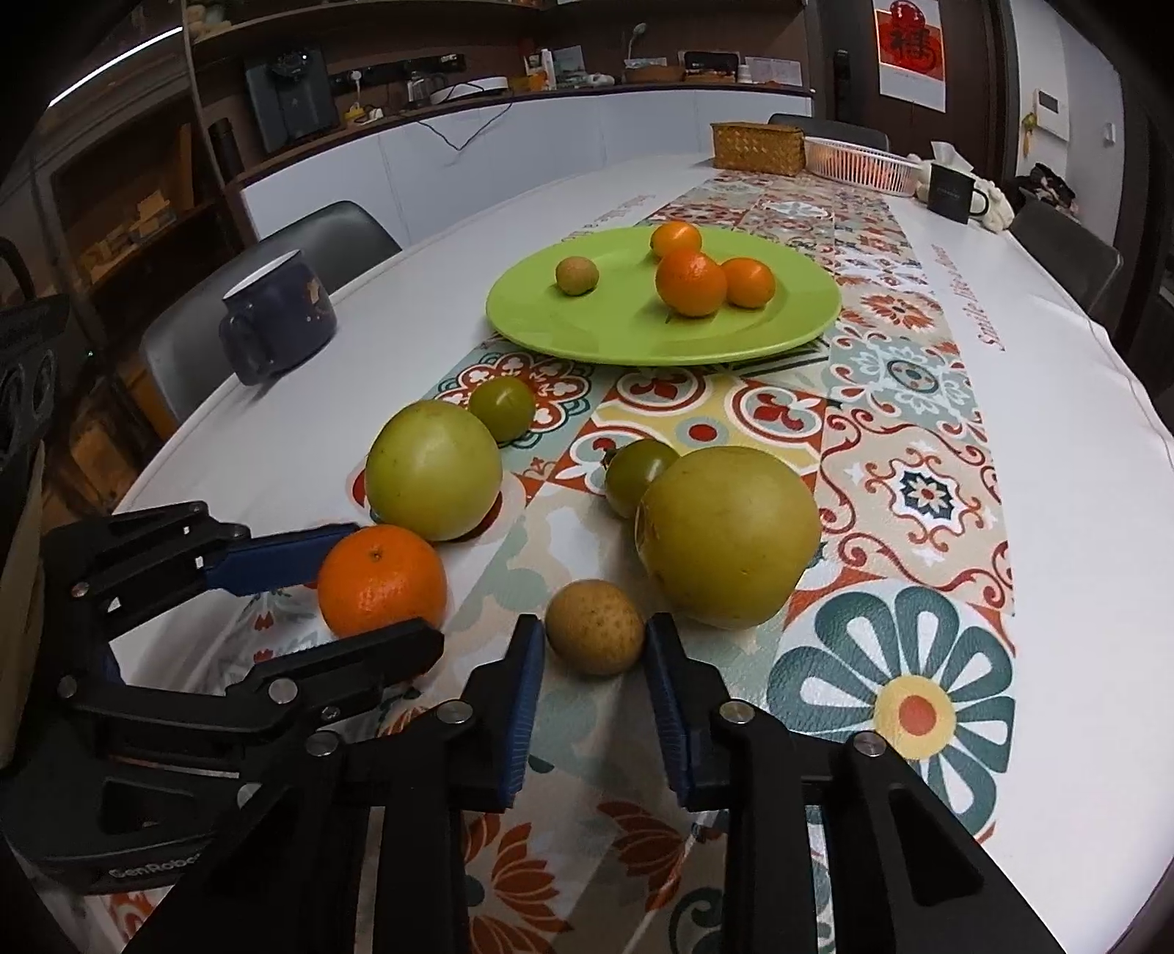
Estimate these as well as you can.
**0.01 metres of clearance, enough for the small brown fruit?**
No.

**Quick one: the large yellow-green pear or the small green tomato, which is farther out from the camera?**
The small green tomato.

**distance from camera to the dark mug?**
0.264 metres.

